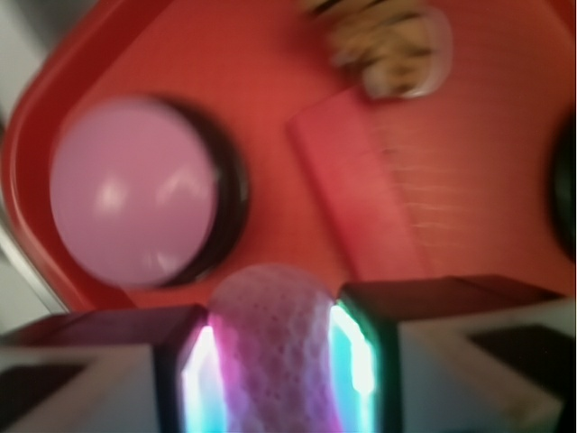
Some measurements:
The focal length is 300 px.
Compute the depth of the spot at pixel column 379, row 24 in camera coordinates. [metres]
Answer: about 0.093 metres
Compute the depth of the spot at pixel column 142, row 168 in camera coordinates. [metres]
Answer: about 0.105 metres
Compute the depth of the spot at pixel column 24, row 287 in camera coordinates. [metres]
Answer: about 0.159 metres
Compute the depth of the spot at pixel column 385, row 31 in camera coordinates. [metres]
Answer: about 0.094 metres
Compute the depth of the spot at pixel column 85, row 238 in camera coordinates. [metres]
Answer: about 0.111 metres
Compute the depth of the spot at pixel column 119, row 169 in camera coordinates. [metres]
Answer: about 0.106 metres
